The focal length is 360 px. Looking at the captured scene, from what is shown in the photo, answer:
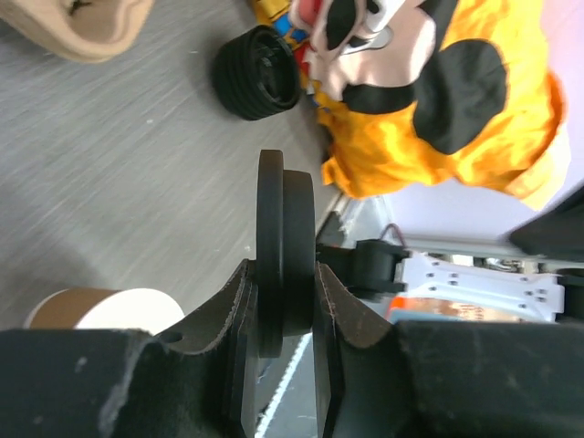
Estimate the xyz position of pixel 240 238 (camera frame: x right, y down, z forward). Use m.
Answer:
(-0.065, 0.022, 0.447)

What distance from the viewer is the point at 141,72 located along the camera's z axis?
326 mm

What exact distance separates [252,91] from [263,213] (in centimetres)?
27.9

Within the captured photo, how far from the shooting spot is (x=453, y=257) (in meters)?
0.82

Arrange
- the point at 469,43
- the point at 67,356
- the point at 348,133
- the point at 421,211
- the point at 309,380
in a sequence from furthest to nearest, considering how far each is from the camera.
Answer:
the point at 421,211, the point at 309,380, the point at 348,133, the point at 469,43, the point at 67,356

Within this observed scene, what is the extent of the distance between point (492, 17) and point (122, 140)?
42.0cm

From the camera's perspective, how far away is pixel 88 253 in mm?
293

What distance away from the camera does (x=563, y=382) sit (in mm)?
31

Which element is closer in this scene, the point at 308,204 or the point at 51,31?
the point at 308,204

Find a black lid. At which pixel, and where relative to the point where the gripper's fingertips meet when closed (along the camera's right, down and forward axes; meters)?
(283, 210), offset (0.000, -0.022, -0.021)

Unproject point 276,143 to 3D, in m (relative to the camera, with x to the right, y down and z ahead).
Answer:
(-0.023, -0.107, 0.498)

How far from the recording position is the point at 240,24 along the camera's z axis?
0.43 meters

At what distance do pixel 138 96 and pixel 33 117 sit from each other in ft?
0.30

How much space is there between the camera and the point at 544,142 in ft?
1.68

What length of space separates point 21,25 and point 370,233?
68.4 centimetres

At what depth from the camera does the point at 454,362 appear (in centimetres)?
3.2

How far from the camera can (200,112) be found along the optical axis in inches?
15.13

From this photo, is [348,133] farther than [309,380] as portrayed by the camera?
No
